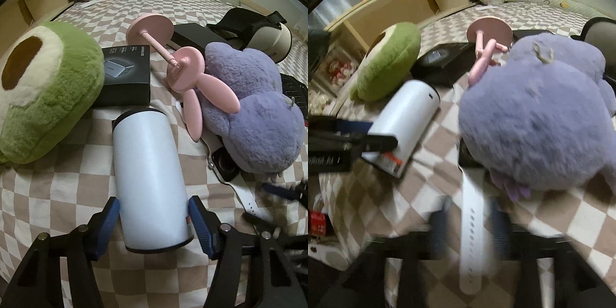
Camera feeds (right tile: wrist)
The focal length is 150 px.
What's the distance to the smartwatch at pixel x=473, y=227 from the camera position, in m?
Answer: 0.118 metres.
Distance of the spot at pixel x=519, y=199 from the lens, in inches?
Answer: 4.7 inches.
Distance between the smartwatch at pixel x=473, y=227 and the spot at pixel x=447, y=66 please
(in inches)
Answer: 8.3 inches.
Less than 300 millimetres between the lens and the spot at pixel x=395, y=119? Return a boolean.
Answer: True
